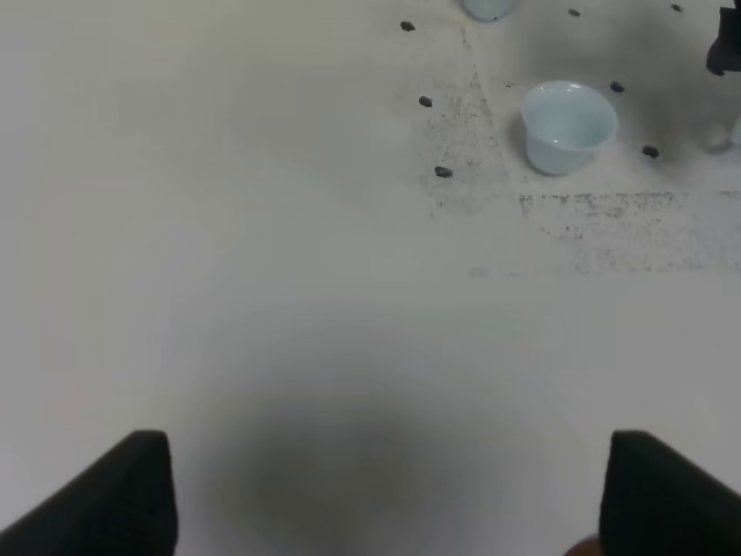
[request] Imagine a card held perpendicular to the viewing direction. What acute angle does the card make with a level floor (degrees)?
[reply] 34
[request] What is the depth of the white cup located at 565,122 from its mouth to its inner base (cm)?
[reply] 2.9
